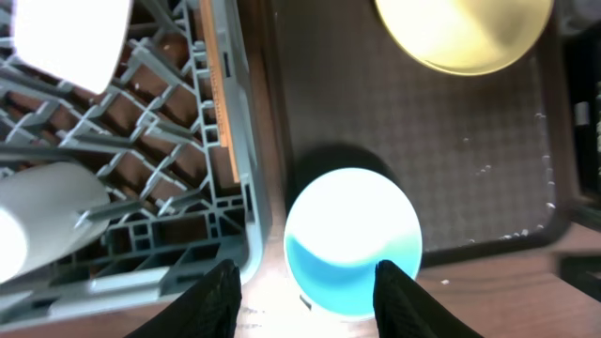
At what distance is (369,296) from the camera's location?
25.8 cm

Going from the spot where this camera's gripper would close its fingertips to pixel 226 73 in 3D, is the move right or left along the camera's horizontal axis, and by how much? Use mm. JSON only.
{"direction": "left", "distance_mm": 48}

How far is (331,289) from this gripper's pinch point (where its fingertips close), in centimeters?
18.8

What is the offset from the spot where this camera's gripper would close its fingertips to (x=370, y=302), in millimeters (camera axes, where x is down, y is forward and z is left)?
(77, 157, -57)

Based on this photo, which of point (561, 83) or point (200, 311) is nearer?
point (200, 311)

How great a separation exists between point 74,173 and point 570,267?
336mm

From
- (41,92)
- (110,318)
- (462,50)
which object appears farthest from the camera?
(462,50)

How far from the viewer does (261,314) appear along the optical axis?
11.72 inches

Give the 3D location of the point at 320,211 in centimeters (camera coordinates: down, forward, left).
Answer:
(4.1, 29.8, -1.7)

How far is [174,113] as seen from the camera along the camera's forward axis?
0.924 ft

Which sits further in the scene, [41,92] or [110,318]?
[110,318]

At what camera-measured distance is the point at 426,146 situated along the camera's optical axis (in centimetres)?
30.9

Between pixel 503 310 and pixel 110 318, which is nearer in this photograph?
pixel 110 318

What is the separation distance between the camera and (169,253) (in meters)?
0.271

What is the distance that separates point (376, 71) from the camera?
302mm

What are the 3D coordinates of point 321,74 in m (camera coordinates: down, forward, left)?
(-0.093, 0.297, -0.018)

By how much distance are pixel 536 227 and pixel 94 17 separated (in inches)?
16.74

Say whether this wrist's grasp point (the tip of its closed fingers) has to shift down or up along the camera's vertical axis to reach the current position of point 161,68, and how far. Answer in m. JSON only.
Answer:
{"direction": "up", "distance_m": 0.109}

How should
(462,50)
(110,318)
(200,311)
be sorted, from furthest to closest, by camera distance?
(462,50) → (110,318) → (200,311)

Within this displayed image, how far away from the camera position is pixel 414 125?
1.007ft

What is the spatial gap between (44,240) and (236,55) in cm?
17.4

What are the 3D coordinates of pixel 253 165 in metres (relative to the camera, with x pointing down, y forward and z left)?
(-0.003, 0.213, 0.035)

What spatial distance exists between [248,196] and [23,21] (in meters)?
0.160

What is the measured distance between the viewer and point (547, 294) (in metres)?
0.327

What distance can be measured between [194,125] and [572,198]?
15.26 inches

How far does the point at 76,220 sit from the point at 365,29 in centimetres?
29.8

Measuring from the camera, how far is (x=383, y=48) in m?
0.303
